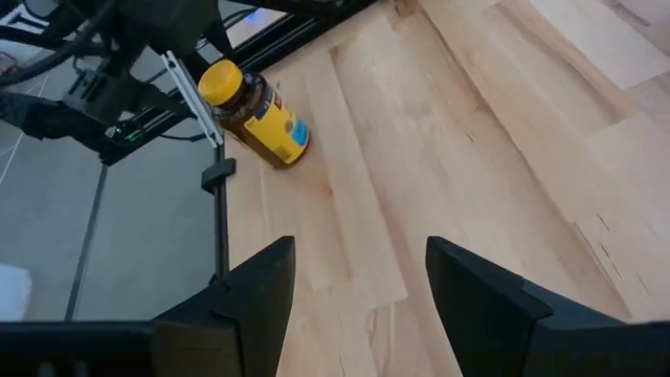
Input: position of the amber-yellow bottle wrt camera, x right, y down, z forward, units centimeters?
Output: -8.2, -7.9, 35.4
